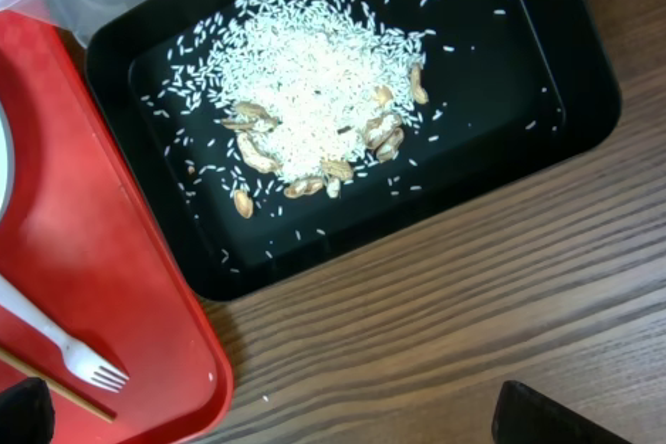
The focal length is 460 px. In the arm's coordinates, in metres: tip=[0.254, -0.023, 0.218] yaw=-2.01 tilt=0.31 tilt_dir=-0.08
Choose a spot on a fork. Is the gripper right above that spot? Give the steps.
Fork: at (95, 370)
Where the gripper would land: (310, 238)
Offset right in the image ≈ -0.162 m
Offset up in the image ≈ -0.107 m
Image right, in the arm's axes = (cos(yaw), sin(yaw)) = (cos(-2.01), sin(-2.01)) = (-0.425, -0.905)
Image up, in the arm's axes = (-sin(yaw), cos(yaw)) = (0.905, -0.425)
Move = offset right × image right + offset up × image up = -0.162 × (-0.425, -0.905) + (-0.107) × (0.905, -0.425) = (-0.028, 0.192) m
New position = tip + move = (0.254, -0.023) + (-0.028, 0.192) = (0.226, 0.169) m
Length of the move = √((-0.028)² + 0.192²) = 0.194 m
Lined up (within 0.02 m)? 0.194 ≥ 0.02, so no
